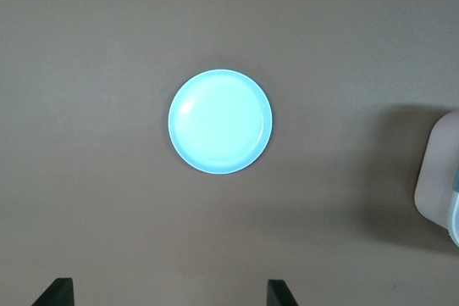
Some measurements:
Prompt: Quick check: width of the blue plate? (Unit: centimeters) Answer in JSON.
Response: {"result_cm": 18.7}

